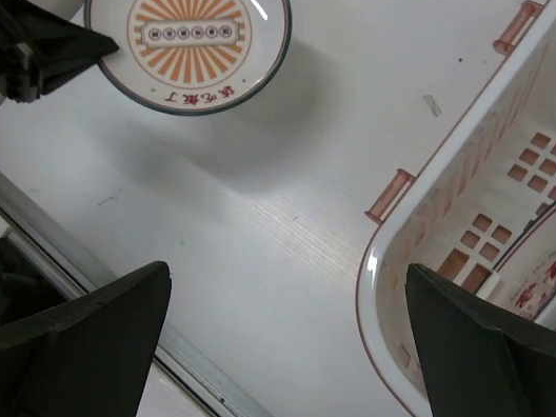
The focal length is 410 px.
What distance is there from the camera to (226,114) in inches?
21.14

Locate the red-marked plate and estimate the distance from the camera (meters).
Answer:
(551, 264), 0.305 meters

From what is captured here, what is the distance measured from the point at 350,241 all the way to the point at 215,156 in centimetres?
20.1

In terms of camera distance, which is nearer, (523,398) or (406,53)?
(523,398)

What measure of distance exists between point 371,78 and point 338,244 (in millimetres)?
209

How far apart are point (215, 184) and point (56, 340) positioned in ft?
1.430

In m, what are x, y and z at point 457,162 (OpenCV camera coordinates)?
(0.135, -0.034, 0.303)

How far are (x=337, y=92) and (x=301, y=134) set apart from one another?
0.069m

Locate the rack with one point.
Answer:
(482, 149)

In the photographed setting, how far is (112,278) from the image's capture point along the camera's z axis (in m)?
0.519

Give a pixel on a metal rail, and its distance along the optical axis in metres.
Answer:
(219, 391), 0.445 metres

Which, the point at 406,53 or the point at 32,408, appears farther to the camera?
the point at 406,53

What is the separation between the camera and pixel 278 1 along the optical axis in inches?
15.69

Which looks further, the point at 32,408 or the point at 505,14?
the point at 505,14

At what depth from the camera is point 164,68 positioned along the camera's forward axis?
0.414m

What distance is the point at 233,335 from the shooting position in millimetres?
458

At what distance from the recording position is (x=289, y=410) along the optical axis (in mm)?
421

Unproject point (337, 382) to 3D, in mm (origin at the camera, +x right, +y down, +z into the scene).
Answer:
(61, 179, 415)

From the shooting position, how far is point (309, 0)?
556 millimetres

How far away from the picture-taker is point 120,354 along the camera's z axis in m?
0.111
